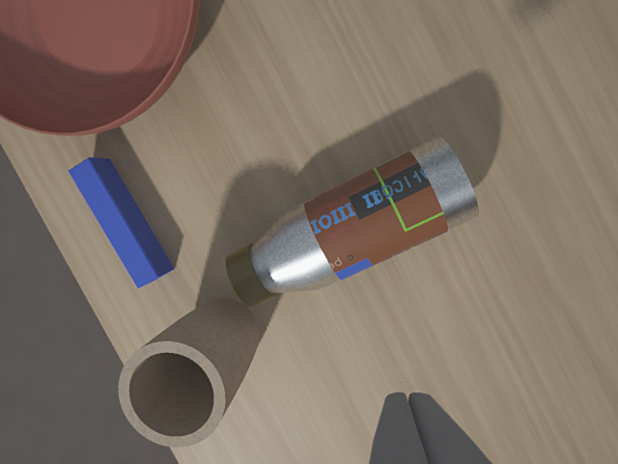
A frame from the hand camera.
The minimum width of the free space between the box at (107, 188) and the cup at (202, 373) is 2.5 cm.
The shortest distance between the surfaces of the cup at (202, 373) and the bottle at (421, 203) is 1.0 cm.
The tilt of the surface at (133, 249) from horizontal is 1°.
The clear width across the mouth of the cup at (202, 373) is 3.7 cm.
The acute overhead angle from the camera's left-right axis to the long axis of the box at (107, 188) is 60°.
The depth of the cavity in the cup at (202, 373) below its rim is 6.7 cm.
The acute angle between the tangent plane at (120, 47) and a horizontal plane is 0°.
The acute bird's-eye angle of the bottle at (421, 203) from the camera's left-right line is 27°.
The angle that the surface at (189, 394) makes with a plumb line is 1°.
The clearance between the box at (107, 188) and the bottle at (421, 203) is 4.0 cm.
